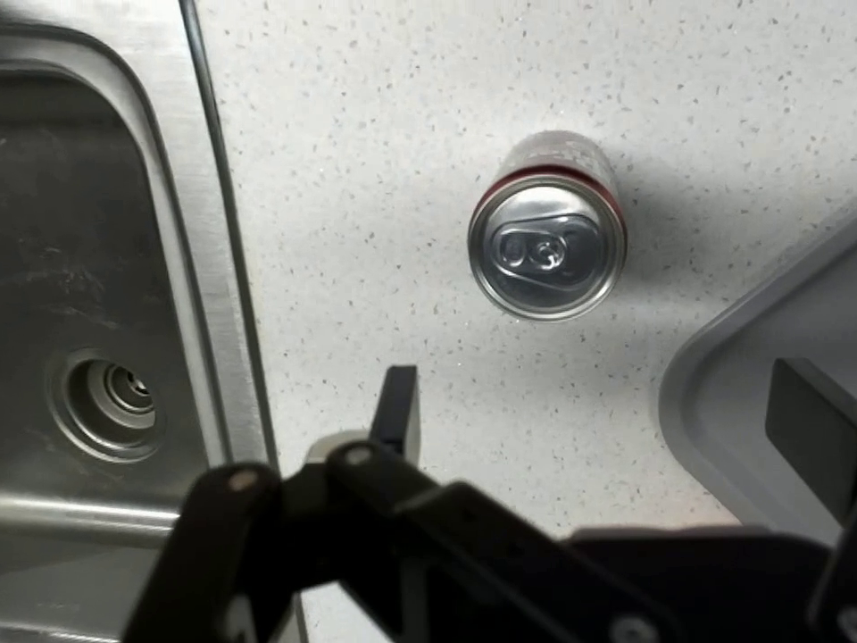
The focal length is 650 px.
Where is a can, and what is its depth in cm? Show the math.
Pixel: (547, 239)
Opposite edges: (470, 226), (625, 226)
Size in the image = 625 − 470 = 155 px
Real size ≈ 5.3 cm
Depth = focal length × real size ÷ size in the image = 650 × 5.3 ÷ 155 = 22.2 cm
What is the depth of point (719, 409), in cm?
35.1
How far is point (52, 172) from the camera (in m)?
0.494
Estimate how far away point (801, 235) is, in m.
0.313
